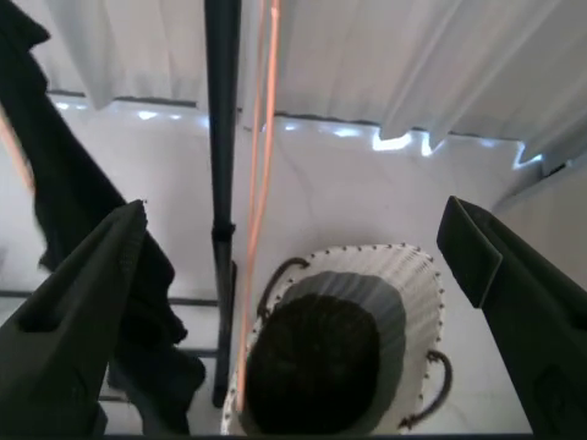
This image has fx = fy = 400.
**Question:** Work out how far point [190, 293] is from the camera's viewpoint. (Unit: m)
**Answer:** 1.1 m

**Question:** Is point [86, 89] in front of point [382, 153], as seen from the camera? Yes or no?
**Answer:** yes

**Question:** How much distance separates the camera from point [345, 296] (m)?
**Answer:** 1.0 m

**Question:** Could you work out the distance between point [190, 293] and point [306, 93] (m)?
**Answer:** 0.8 m

